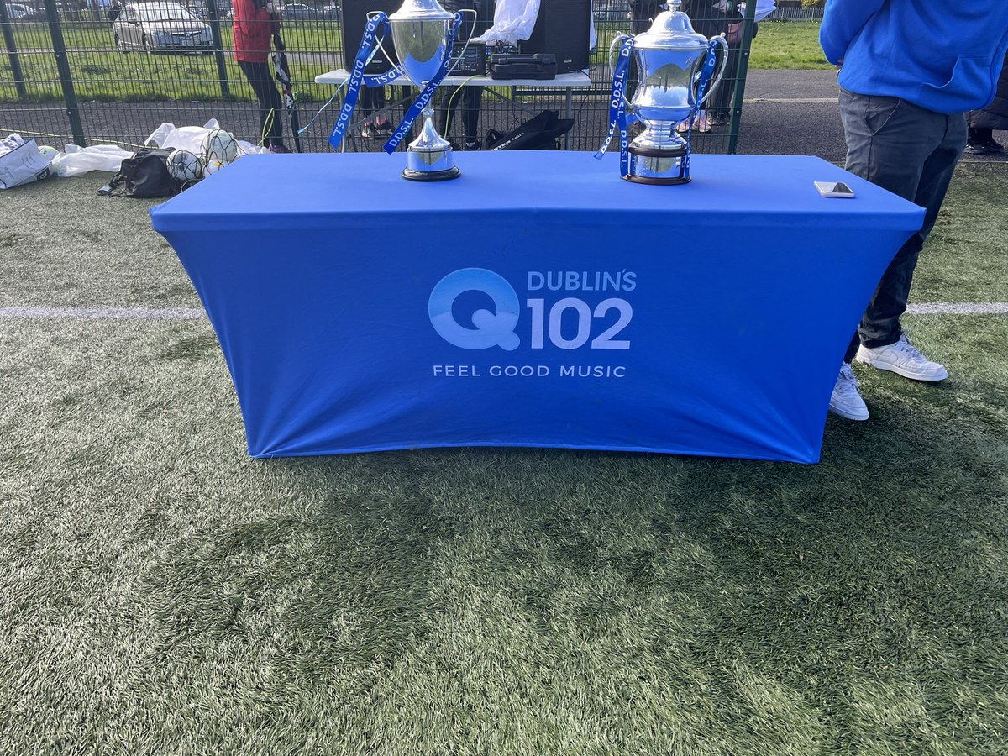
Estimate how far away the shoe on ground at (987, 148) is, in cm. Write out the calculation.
Endpoints: (964, 149), (1004, 148)
True size ~ 31.5 cm
Apparent size = sqrt((1004 - 964)**2 + (149 - 148)**2) = 40 px
Focal length ~ 720 px
Distance = focal length * true size / apparent size = 720 * 31.5 / 40 = 567.0 cm
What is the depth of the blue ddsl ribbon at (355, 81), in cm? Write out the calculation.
Endpoints: (382, 11), (337, 149)
True size ~ 37.1 cm
Apparent size = sqrt((382 - 337)**2 + (149 - 11)**2) = 145 px
Distance = focal length * true size / apparent size = 720 * 37.1 / 145 = 184.2 cm
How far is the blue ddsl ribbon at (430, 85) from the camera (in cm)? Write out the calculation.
Endpoints: (462, 14), (389, 153)
True size ~ 41.1 cm
Apparent size = sqrt((462 - 389)**2 + (153 - 14)**2) = 157 px
Distance = focal length * true size / apparent size = 720 * 41.1 / 157 = 188.5 cm
